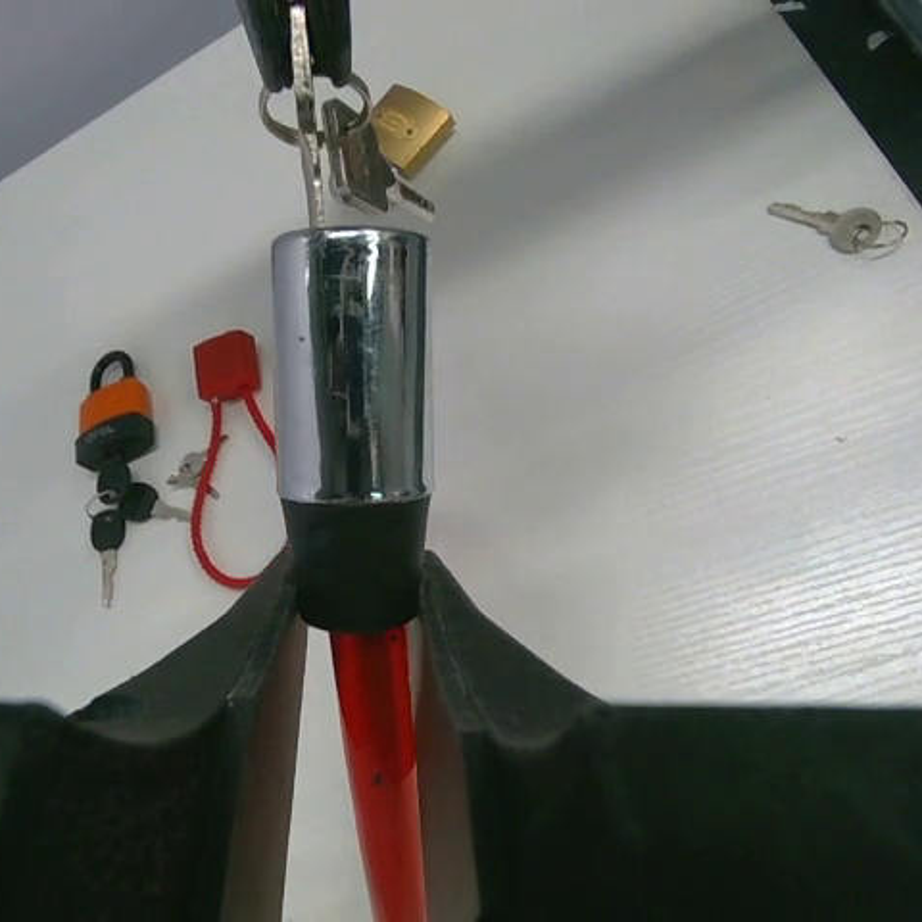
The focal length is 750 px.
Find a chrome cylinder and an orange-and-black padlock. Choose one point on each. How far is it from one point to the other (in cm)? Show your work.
Chrome cylinder: at (352, 385), depth: about 10.5 cm
Orange-and-black padlock: at (116, 412), depth: about 41.6 cm
Gap in the image plane: about 14.3 cm
Depth gap = 41.6 - 10.5 = 31.1 cm
Distance = sqrt(gap in the image plane^2 + depth gap^2) = sqrt(14.3^2 + 31.1^2) = 34.2 cm
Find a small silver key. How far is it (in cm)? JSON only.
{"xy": [855, 229], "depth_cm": 30.1}
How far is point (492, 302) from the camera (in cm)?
36.1
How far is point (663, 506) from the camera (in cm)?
30.1
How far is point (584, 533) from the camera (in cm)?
31.1
